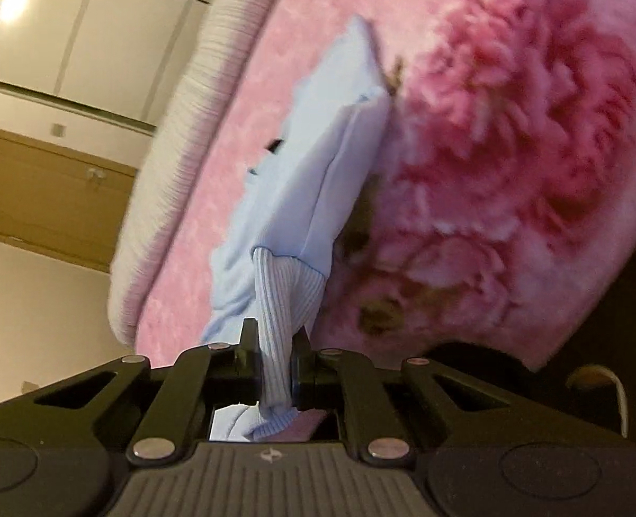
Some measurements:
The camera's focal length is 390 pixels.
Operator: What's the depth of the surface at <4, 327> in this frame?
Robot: 182 centimeters
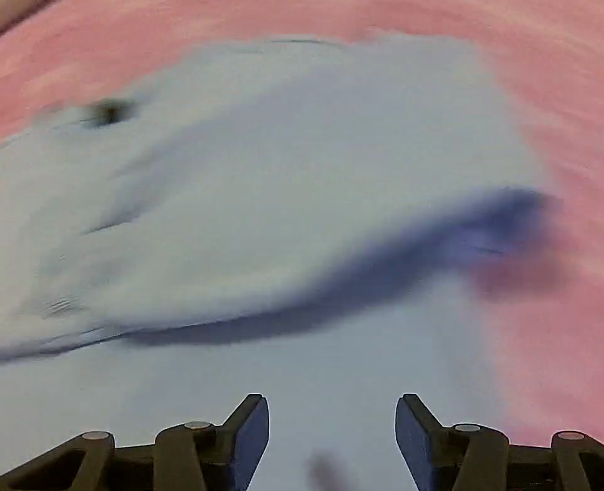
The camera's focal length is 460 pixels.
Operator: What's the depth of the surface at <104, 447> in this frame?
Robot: 8 centimeters
